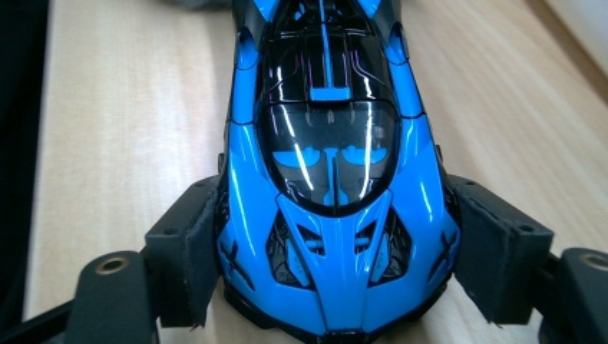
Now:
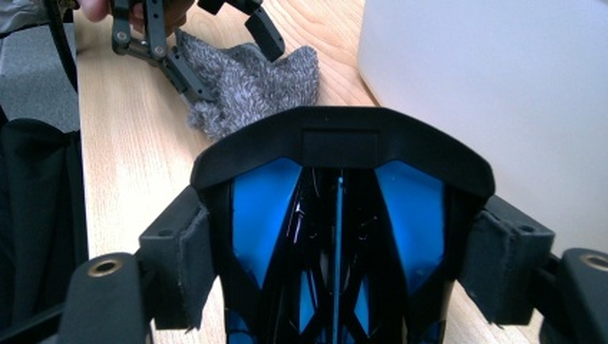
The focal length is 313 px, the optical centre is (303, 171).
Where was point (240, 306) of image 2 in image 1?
moved
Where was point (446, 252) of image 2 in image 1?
moved
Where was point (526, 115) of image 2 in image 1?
out of view
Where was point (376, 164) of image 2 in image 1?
moved
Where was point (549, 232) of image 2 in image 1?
on the gripper
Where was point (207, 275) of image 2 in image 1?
on the gripper
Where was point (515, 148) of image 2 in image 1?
out of view
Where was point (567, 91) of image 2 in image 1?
out of view
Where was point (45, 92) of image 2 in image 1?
out of view
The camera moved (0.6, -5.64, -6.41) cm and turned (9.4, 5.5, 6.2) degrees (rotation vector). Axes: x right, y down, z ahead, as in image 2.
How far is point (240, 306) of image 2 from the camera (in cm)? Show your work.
Match in image 1: it moved, so can't triangulate
Estimated depth ~ 8.0 cm
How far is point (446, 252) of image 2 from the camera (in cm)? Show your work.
Match in image 1: it moved, so can't triangulate
Estimated depth ~ 7.8 cm
